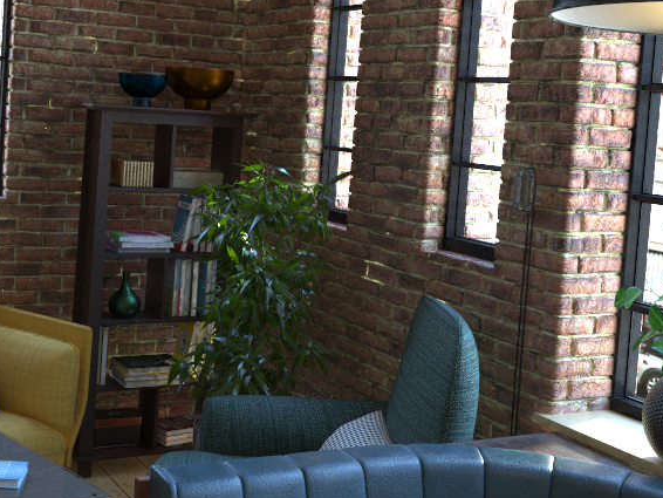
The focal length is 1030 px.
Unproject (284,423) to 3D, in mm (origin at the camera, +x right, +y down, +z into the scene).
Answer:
(-166, 603, 3654)

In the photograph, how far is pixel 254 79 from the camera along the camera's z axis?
16.3 ft

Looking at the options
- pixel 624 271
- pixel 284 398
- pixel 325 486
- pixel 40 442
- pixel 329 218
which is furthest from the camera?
pixel 329 218

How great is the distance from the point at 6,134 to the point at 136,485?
257cm

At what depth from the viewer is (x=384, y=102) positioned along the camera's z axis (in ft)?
13.2

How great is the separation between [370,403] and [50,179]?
1914 mm

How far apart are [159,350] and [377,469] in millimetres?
2596

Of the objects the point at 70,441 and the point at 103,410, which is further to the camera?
the point at 103,410

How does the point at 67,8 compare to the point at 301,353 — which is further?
the point at 67,8

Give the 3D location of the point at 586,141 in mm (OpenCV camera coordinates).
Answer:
(770, -330, 3183)

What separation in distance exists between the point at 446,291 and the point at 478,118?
632 mm

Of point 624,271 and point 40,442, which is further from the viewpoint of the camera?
point 40,442

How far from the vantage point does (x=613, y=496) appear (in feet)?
8.88

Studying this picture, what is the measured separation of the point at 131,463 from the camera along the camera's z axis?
192 inches

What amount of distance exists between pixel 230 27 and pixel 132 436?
2.02 meters

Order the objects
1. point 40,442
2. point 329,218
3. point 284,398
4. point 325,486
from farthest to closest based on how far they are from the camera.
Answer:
1. point 329,218
2. point 40,442
3. point 284,398
4. point 325,486

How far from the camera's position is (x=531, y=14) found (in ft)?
10.8

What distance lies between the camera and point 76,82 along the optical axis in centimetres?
468

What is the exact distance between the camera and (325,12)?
4.52 metres

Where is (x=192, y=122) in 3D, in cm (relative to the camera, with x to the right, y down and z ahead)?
(-63, -57, 464)

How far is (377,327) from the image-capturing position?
4.08 metres

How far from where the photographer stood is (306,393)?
457 cm

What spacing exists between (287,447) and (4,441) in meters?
0.97
